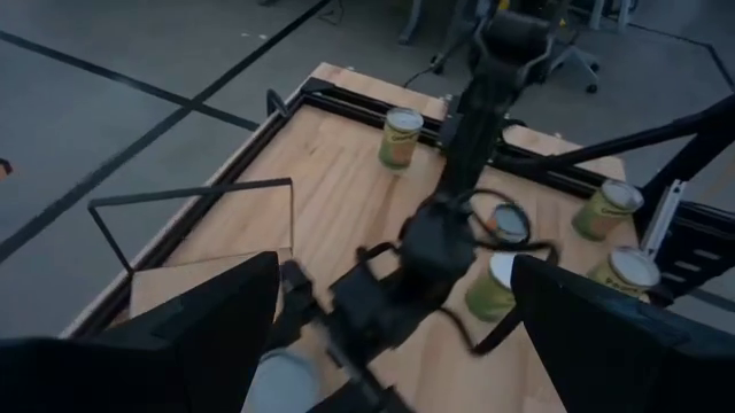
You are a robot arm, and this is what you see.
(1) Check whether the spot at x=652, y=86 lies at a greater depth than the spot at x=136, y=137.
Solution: Yes.
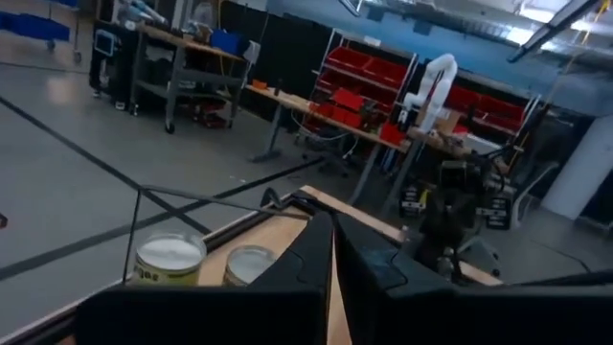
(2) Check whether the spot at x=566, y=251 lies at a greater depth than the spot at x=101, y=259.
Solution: Yes.
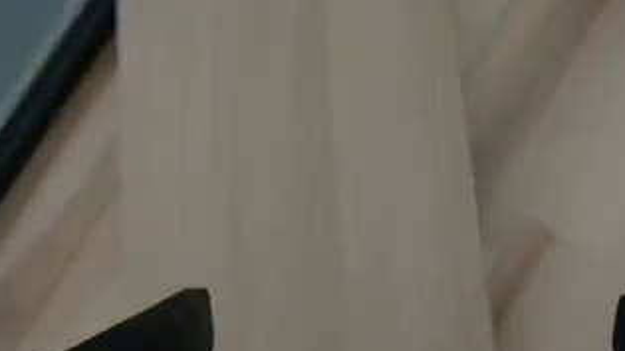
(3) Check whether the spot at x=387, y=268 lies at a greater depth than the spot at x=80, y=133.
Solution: No.
